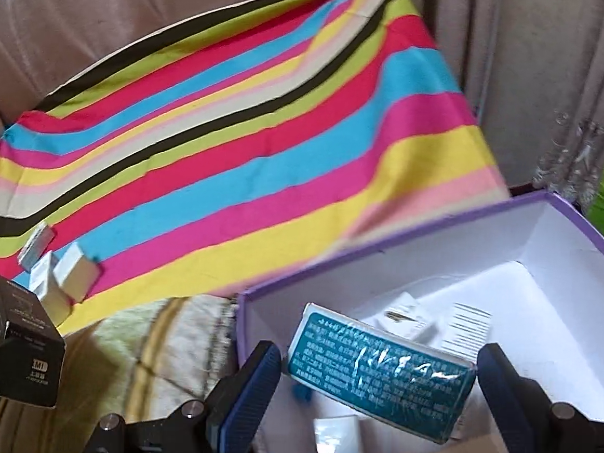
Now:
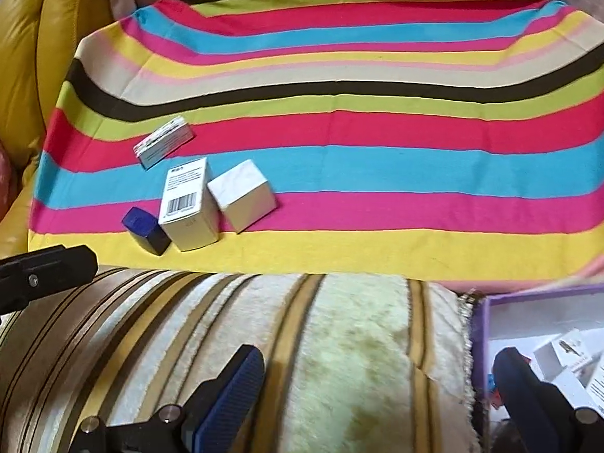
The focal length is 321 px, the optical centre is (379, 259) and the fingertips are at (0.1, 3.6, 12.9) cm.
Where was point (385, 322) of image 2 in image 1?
[128, 336]
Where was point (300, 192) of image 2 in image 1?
[117, 254]
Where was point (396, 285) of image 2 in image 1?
[154, 306]
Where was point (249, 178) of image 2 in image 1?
[73, 257]
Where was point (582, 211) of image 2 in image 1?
[358, 172]
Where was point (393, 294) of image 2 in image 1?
[144, 314]
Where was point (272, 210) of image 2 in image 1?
[99, 276]
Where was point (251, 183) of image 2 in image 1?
[74, 260]
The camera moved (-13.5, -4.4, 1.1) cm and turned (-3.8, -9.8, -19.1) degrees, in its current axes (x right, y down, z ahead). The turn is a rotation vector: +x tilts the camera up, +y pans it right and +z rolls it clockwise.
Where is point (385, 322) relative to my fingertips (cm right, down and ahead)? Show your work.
Match in image 1: (128, 336)
Lens distortion: too large to triangulate
Depth ≈ 16.2 cm
Right of the camera = (x - centre x) · depth / focal length = (385 - 379) · 16.2 / 321 = 0.3 cm
Down from the camera = (y - centre y) · depth / focal length = (322 - 259) · 16.2 / 321 = 3.2 cm
From the fingertips = (right, down, depth) - fingertips = (0.3, 3.2, 16.2) - (0.1, 3.6, 12.9) = (0.2, -0.4, 3.3) cm
Between the fingers? no
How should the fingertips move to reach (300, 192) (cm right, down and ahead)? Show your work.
Match in image 1: (117, 254)
Lens distortion: too large to triangulate
Depth ≈ 27.1 cm
Right of the camera ≈ -6.9 cm
Down from the camera ≈ -5.9 cm
From the fingertips = (right, down, depth) - fingertips = (-6.9, -5.9, 27.1) - (0.1, 3.6, 12.9) = (-7.0, -9.5, 14.2) cm
Between the fingers? no
